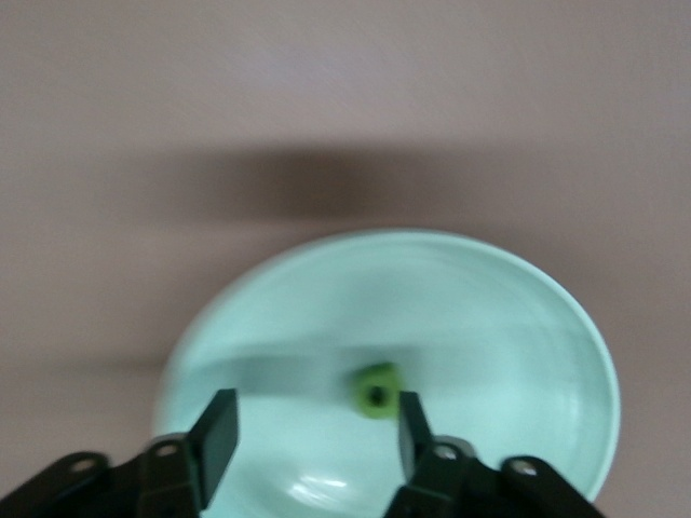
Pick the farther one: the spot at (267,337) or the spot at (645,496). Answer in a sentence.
Of the spot at (267,337) and the spot at (645,496), the one with the larger depth is the spot at (645,496).

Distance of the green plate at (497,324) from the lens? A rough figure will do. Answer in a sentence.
From where the picture was taken, the green plate at (497,324) is about 19 cm away.

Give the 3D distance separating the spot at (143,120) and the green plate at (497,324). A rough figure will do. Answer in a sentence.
Measured point to point, the spot at (143,120) and the green plate at (497,324) are 18 cm apart.

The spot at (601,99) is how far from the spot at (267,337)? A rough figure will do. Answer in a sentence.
distance from the spot at (267,337) to the spot at (601,99) is roughly 17 cm

